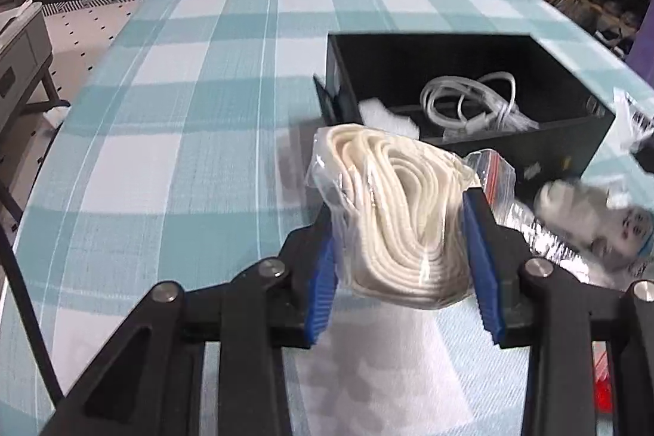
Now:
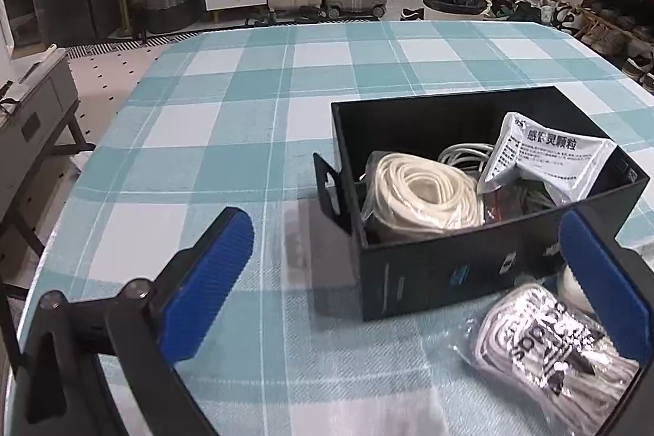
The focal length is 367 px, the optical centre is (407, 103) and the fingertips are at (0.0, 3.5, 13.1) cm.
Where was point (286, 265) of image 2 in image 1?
[280, 186]
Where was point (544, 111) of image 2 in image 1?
[519, 55]
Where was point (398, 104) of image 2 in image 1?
[388, 37]
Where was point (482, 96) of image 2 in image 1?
[464, 37]
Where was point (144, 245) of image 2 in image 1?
[138, 173]
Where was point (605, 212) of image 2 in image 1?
[574, 142]
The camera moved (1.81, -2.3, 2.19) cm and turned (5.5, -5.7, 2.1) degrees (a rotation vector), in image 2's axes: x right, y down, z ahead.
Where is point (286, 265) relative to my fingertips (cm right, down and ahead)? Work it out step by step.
In image 1: (280, 186)
Lens distortion: too large to triangulate
Depth ≈ 20.5 cm
Right of the camera ≈ -7.6 cm
Down from the camera ≈ 10.2 cm
From the fingertips = (right, down, depth) - fingertips = (-7.6, 10.2, 20.5) - (0.0, 3.5, 13.1) = (-7.6, 6.7, 7.4) cm
Would the fingertips close on that exact spot? no
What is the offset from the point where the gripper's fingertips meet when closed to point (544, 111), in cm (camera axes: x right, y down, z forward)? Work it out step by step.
In image 1: (519, 55)
Lens distortion: too large to triangulate
Depth ≈ 27.8 cm
Right of the camera ≈ 10.9 cm
Down from the camera ≈ 0.6 cm
From the fingertips = (right, down, depth) - fingertips = (10.9, 0.6, 27.8) - (0.0, 3.5, 13.1) = (10.9, -2.9, 14.7) cm
Would the fingertips close on that exact spot? no
